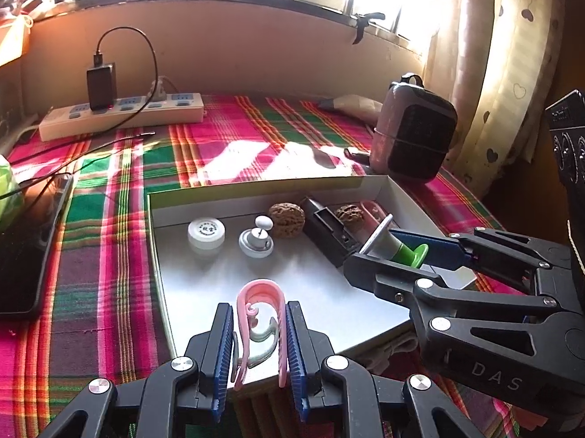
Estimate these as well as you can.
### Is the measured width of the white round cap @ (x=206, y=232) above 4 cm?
No.

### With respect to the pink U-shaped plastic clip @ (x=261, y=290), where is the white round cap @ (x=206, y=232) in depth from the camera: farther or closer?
Farther.

